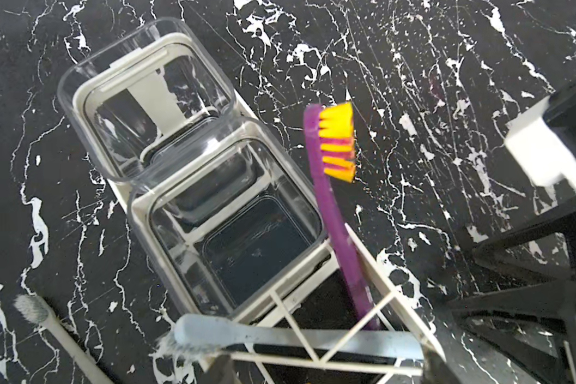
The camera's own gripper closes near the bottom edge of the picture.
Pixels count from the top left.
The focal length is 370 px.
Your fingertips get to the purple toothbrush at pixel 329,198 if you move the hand 0.0 cm to the left, 1.9 cm up and 5.0 cm forward.
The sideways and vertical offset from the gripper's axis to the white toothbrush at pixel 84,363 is 16.0 cm to the left and 12.6 cm down.
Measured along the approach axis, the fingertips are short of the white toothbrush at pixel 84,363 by 9.7 cm.
